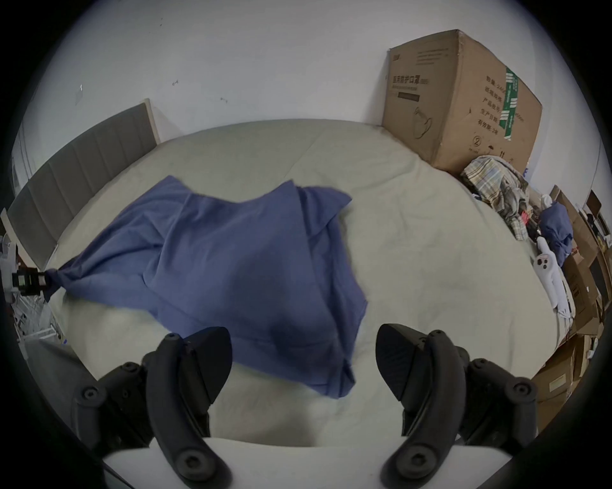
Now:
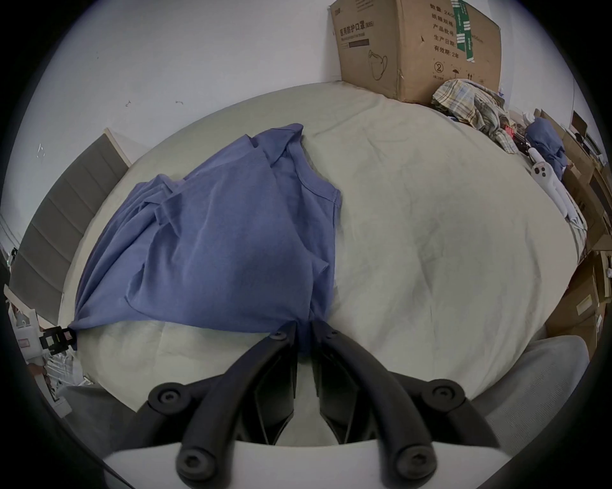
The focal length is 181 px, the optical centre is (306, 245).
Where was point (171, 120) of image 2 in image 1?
[211, 116]
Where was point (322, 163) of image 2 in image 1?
[355, 228]
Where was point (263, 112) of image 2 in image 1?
[304, 144]
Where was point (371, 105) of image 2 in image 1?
[407, 169]
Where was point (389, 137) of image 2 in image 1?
[418, 211]
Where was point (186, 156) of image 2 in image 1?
[220, 164]
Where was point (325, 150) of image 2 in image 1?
[360, 213]
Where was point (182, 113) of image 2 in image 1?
[223, 113]
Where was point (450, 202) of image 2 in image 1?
[454, 291]
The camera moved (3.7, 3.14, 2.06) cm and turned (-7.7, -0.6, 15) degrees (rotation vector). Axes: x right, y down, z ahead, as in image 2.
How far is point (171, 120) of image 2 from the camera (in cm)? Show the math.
In image 1: (211, 116)
Lens distortion: too large to triangulate
Estimated depth ≈ 71.9 cm
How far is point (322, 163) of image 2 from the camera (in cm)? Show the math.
In image 1: (355, 228)
Lens distortion: small
Without the rotation = (355, 228) rotated by (7.7, 0.6, -15) degrees = (349, 190)
Shift in x = 349 − 322 = 27 px
Pixels from centre = 349 − 306 = 43 px
Depth = (focal length × move right − pixels from centre × move ahead) / shift = (181 × 3.7 − 43 × 2.06) / 27 = (669.7 − 88.58) / 27 = 581.12 / 27 = 21.5 cm
